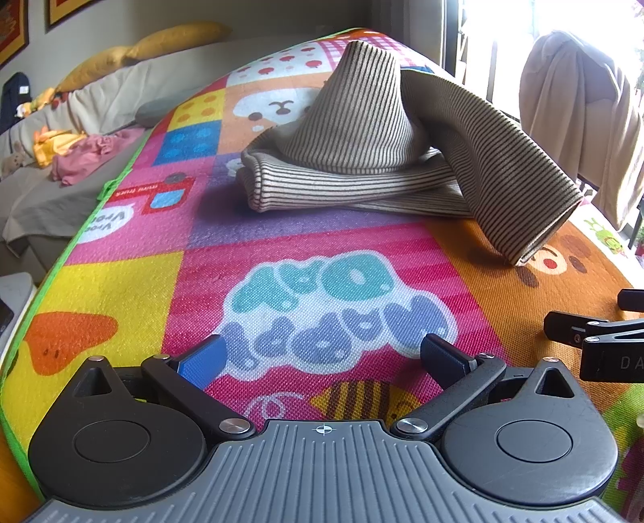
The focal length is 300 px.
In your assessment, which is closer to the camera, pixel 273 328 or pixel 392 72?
pixel 273 328

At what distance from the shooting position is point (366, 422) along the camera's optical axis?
0.064 metres

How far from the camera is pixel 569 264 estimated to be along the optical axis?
0.198m

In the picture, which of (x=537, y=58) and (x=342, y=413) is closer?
(x=342, y=413)

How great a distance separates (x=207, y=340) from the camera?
12.9 centimetres

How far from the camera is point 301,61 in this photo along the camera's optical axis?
1.535ft

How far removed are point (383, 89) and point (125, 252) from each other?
25.3 cm

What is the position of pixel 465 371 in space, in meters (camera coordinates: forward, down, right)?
(0.097, 0.037, 0.052)

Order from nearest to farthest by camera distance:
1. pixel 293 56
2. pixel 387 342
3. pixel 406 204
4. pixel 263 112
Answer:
pixel 387 342
pixel 406 204
pixel 263 112
pixel 293 56

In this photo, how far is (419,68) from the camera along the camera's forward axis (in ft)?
1.478

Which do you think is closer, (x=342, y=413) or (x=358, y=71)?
(x=342, y=413)

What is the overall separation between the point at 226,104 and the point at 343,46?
1.023 feet

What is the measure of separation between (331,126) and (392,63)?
7.2cm

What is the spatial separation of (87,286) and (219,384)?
0.520 ft

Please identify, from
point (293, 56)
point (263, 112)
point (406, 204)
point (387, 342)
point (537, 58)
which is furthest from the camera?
point (537, 58)

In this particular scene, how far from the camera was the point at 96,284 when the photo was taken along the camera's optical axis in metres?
0.197

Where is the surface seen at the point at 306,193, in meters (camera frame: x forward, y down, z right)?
(0.224, -0.056, -0.012)

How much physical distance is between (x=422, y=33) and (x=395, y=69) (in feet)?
1.923

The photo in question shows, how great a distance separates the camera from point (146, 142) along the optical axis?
0.390 meters

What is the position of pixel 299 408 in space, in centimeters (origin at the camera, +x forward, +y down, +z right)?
(13.2, 6.6, -1.1)

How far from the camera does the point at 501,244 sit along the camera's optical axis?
7.66 inches

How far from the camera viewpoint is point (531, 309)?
0.550 feet

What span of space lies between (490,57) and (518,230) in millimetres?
3282
